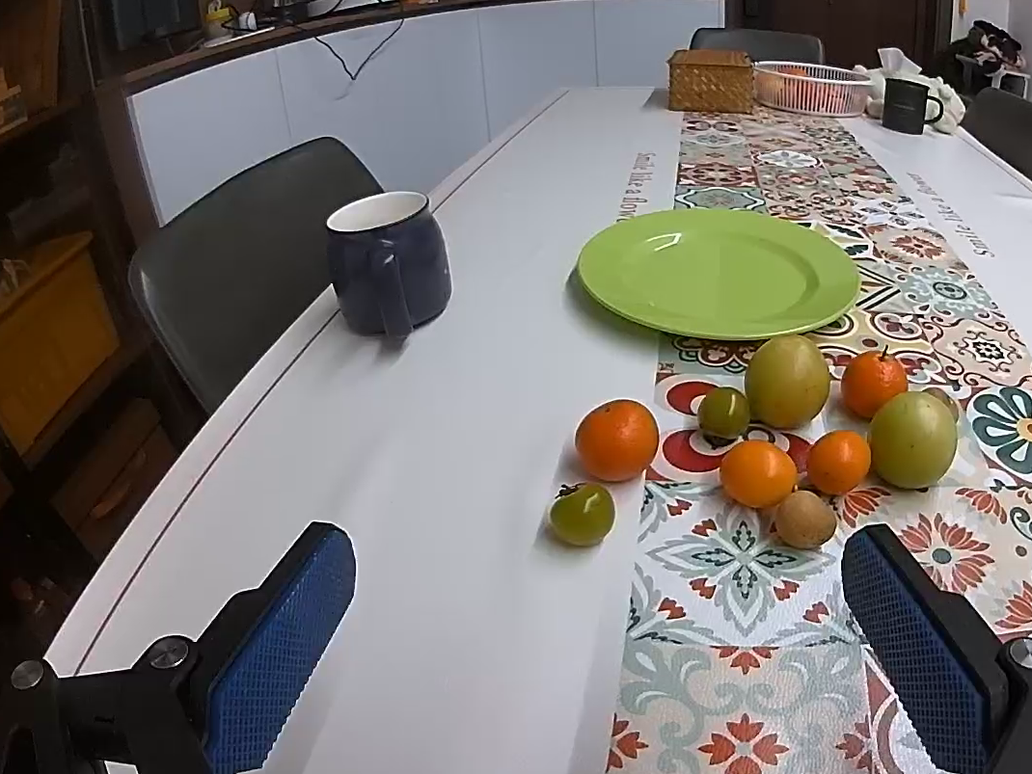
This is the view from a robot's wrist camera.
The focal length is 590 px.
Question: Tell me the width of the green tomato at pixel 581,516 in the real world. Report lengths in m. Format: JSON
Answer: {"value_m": 0.030}

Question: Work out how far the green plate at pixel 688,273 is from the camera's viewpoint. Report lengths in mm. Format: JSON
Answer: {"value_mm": 469}

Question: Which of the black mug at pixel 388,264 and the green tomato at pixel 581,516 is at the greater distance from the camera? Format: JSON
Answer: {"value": "black mug"}

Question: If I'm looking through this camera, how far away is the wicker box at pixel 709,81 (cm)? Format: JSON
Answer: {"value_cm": 99.0}

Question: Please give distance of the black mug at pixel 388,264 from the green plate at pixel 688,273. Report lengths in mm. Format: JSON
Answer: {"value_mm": 233}

